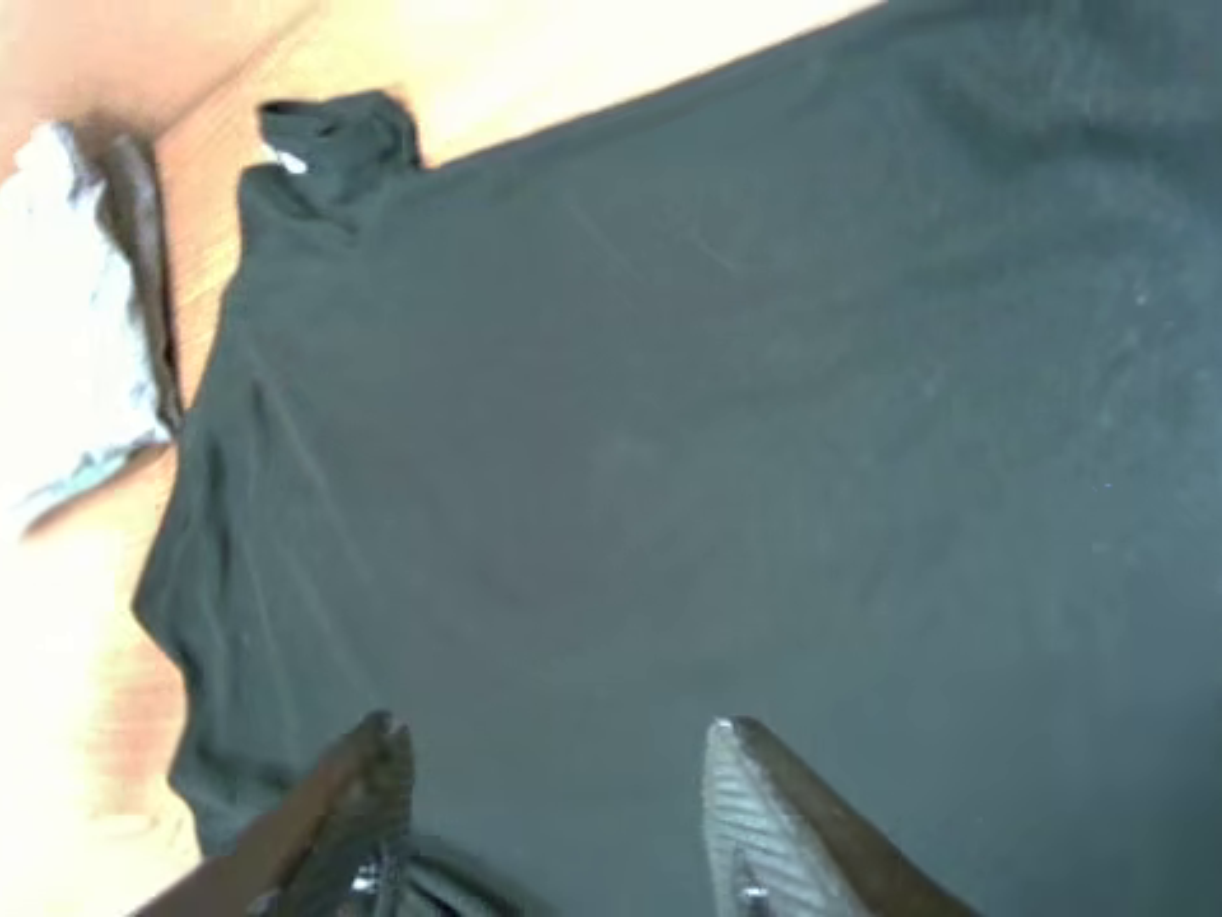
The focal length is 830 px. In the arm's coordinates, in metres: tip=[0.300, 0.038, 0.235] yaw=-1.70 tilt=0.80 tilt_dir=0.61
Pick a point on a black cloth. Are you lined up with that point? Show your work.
Black cloth: at (770, 403)
Spot straight below the gripper: (948, 627)
Offset right in the picture ≈ -0.065 m
Offset up in the picture ≈ 0.089 m
Picture right, in the arm's axes = (cos(yaw), sin(yaw)) = (cos(-1.70), sin(-1.70)) = (-0.129, -0.992)
Picture up, in the arm's axes = (-sin(yaw), cos(yaw)) = (0.992, -0.129)
Move = offset right * picture right + offset up * picture up = -0.065 * (-0.129, -0.992) + 0.089 * (0.992, -0.129) = (0.097, 0.053) m
Goal = tip + move = (0.300, 0.038) + (0.097, 0.053) = (0.397, 0.091) m
Distance to move = sqrt(0.097^2 + 0.053^2) = 0.111 m
Lined up (within 0.02 m)? 0.111 >= 0.02, so no
